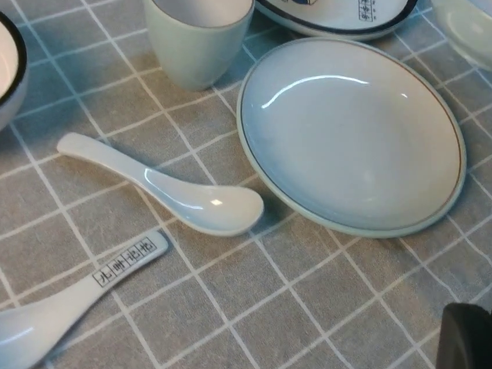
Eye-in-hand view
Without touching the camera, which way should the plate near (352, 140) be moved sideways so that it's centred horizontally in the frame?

Left

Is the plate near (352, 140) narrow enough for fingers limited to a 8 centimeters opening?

No

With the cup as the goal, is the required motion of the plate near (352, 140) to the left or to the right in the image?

Left

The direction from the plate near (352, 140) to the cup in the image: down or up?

Up

